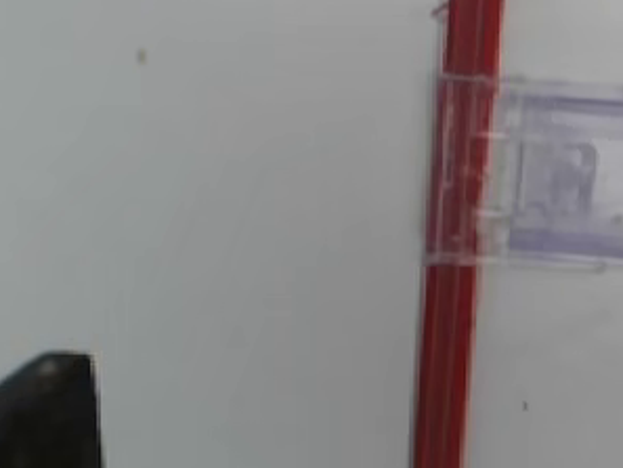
<question>0.46 m — is pixel 336,116 closer than that to the camera?</question>
<answer>Yes.</answer>
<question>So how far away from us is pixel 84,129 in this picture, in m? Number only.</question>
<answer>0.218</answer>
<question>Is pixel 502,133 nearer to the point the photo was taken from than pixel 87,454?</question>
<answer>No.</answer>
<question>Work out how far pixel 389,464 is from the camera's viewpoint. Answer in m. Number only.</question>
<answer>0.236</answer>
<question>Any idea how far pixel 87,454 is from pixel 389,464, in m? Number only.</question>
<answer>0.126</answer>
<question>From the viewpoint of this shot, is pixel 53,210 under 0.1 m away?</question>
<answer>No.</answer>
